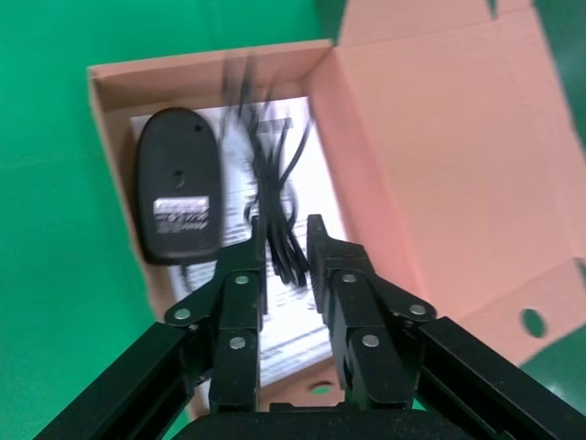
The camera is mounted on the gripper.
How far from the camera would you say point (509,334) is? A rough figure will do. Say it as you would aloud.
Thirteen inches.
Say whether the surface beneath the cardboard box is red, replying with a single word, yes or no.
No
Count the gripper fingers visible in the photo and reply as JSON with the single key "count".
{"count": 2}
The white printed sheet at pixel (294,320) — depth? A rough figure will do. Say it as you would aloud.
Twelve inches.
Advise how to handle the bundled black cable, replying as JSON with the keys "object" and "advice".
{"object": "bundled black cable", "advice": "Grip the bundle gently around its middle and lift slowly, without yanking or sharply bending the cable."}
